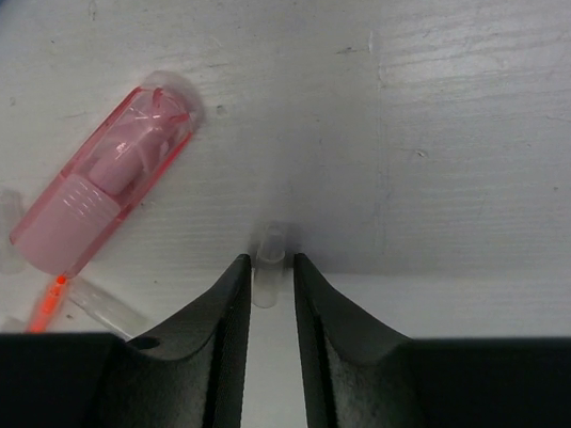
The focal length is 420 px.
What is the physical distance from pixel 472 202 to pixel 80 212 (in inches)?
4.84

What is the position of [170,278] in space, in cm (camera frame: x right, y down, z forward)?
(-4.5, 2.5, 16.1)

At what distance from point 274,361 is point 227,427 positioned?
8.4 cm

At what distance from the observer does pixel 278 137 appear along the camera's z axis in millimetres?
125

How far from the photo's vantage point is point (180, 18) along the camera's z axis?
108 millimetres

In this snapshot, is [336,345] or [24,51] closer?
[336,345]

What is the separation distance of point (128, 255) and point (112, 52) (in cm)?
7.5

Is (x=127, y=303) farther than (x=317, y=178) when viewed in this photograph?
Yes

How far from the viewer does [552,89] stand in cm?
11.0

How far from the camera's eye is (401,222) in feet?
0.451

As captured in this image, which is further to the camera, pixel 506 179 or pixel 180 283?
pixel 180 283

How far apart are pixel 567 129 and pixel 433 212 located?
4.3cm

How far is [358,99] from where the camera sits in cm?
11.6

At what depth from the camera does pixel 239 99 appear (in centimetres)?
12.0

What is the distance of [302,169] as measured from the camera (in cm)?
13.0

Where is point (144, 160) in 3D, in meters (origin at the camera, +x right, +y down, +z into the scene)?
(-0.041, -0.016, 0.121)

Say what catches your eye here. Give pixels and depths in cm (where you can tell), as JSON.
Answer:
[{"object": "small clear cap", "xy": [268, 248]}, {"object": "pink capsule", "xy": [102, 194], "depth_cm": 12.7}]

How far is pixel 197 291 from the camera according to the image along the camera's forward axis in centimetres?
16.4
